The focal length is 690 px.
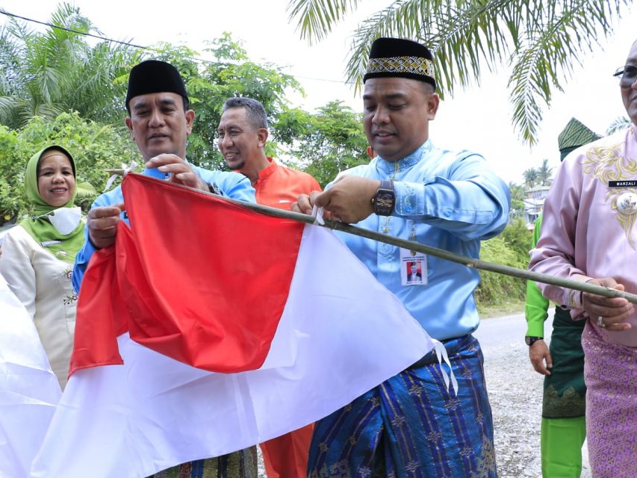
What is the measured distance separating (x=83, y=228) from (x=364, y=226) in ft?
7.22

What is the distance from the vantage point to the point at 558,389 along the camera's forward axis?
12.4 feet

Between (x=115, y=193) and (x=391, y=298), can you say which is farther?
(x=115, y=193)

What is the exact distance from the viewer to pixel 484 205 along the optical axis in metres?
2.19

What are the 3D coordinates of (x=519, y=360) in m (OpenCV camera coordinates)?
(2.60, 1.57, 9.03)

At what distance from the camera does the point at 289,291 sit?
90.8 inches

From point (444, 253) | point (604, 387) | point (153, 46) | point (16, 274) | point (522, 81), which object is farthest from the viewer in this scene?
point (153, 46)

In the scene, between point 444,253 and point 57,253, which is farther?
point 57,253

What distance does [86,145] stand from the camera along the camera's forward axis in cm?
1016

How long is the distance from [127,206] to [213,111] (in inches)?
455

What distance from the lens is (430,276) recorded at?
2393mm

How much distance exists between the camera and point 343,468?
2.34 metres

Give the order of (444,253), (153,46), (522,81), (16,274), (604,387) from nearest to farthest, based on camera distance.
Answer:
(444,253) < (604,387) < (16,274) < (522,81) < (153,46)

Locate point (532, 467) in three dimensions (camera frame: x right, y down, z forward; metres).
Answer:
(1.47, 1.57, 4.81)

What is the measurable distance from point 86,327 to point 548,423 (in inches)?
106

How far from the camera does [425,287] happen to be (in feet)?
7.88

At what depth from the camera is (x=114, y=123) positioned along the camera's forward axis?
52.8 ft

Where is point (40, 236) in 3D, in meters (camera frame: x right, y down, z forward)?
(-1.61, -0.02, 3.99)

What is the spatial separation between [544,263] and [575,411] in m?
1.63

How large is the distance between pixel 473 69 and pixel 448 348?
5665 millimetres

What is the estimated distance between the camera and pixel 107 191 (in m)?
2.70

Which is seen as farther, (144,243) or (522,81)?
(522,81)

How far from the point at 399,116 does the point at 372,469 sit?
1.22 meters
